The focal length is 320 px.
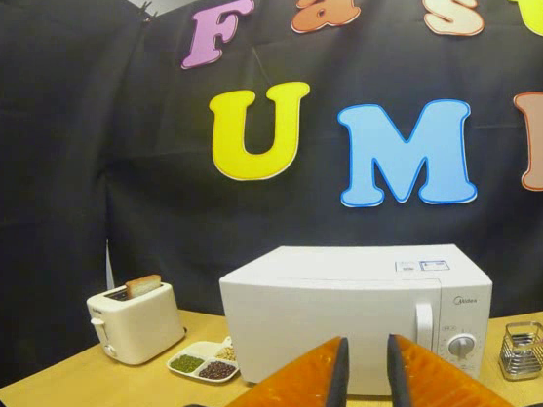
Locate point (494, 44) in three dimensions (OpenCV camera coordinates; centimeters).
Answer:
(56.2, -52.7, 61.4)

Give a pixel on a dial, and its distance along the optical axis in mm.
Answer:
(460, 346), 335 mm

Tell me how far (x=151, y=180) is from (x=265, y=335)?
733 millimetres

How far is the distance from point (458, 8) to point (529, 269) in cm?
88.8

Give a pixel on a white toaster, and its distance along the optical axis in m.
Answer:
(135, 321), 0.578 m

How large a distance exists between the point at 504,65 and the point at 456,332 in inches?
30.60

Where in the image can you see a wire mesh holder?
[524, 349]

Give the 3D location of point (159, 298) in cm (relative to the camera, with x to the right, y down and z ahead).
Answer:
(-26.6, 23.3, 66.2)

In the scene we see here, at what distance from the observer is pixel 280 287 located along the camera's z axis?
43.5 cm

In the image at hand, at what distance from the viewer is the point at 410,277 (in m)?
0.394

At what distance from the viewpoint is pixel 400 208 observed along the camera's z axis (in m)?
0.737

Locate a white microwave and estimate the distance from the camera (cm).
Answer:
[332, 316], 40.5 cm

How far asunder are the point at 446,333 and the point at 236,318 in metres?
0.311

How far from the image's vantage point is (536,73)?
1.850ft

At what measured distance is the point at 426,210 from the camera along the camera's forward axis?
709 mm

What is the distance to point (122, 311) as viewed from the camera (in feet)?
1.802

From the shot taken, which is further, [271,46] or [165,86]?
[165,86]

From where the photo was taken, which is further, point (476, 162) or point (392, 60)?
point (392, 60)

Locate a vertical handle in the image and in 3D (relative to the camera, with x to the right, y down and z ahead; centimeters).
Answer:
(424, 323), at (18.5, 17.9, 34.5)

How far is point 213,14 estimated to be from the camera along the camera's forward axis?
0.997 meters

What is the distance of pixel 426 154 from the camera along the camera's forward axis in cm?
70.6

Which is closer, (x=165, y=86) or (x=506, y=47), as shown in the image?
(x=506, y=47)
